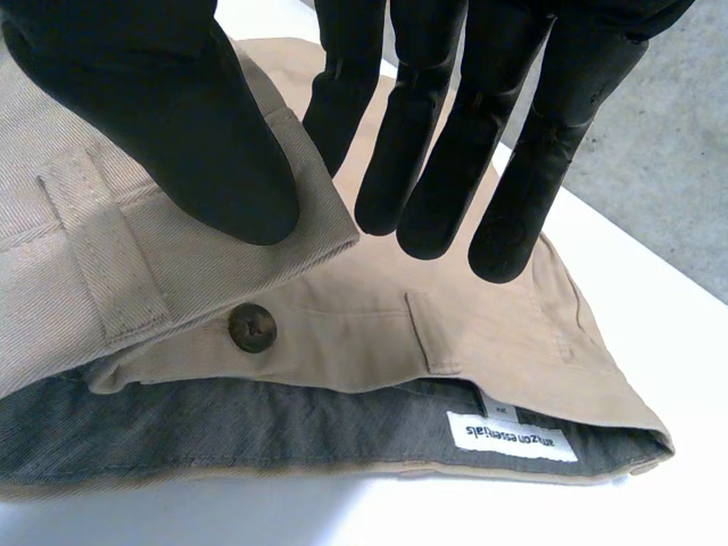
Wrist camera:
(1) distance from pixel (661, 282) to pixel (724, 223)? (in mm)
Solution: 136mm
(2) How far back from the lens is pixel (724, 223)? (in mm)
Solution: 609mm
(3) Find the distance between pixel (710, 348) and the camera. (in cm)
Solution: 51.3cm
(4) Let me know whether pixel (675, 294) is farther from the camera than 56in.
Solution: No
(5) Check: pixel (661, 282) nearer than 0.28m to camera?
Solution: No
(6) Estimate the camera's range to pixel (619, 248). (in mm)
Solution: 600mm
